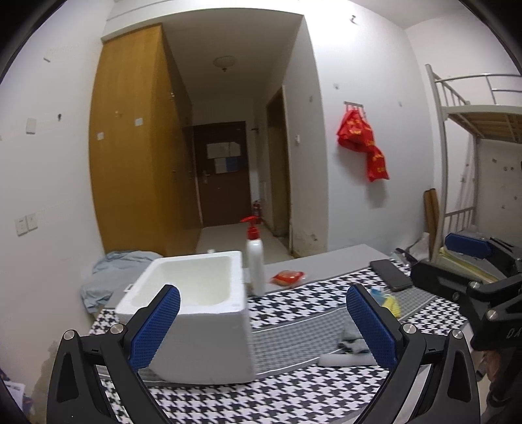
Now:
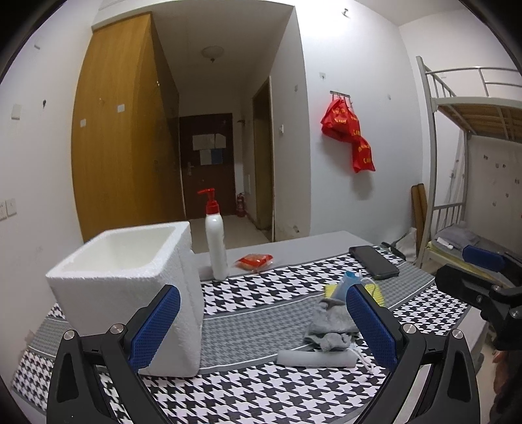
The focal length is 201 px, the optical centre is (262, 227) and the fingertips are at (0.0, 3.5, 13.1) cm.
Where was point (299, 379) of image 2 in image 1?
[336, 376]
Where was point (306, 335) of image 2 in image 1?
[340, 341]
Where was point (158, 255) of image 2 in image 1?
[233, 290]
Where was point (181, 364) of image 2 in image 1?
[246, 372]
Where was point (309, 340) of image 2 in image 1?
[341, 345]
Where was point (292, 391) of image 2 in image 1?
[331, 386]
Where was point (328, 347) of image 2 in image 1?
[358, 350]
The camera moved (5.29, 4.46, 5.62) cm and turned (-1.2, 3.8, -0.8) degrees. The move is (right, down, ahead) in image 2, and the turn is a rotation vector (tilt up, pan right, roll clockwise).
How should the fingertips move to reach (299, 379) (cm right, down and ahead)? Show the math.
Same point in image 1: (336, 376)
Lens distortion: too large to triangulate
Estimated depth ≈ 19.7 cm
Right of the camera ≈ 4.6 cm
Down from the camera ≈ 19.1 cm
Offset = (right, down, depth) - fingertips = (4.6, 19.1, 19.7) - (0.0, 3.5, 13.1) = (4.6, 15.6, 6.6) cm
Would closing now pinch that exact spot? no
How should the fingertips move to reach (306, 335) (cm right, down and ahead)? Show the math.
Same point in image 1: (340, 341)
Lens distortion: too large to triangulate
Estimated depth ≈ 25.9 cm
Right of the camera ≈ 6.5 cm
Down from the camera ≈ 15.9 cm
Offset = (right, down, depth) - fingertips = (6.5, 15.9, 25.9) - (0.0, 3.5, 13.1) = (6.5, 12.4, 12.8) cm
Would closing now pinch that exact spot? no
